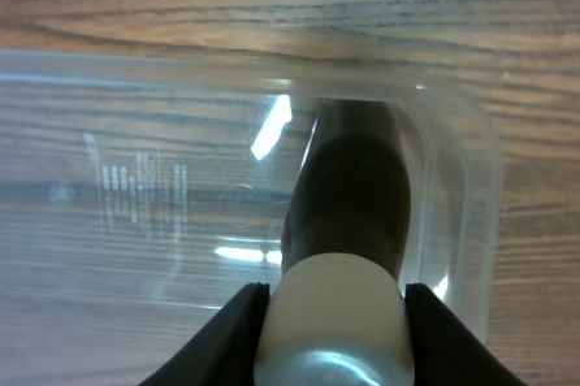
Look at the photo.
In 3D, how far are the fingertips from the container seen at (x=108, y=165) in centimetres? about 14.4 cm
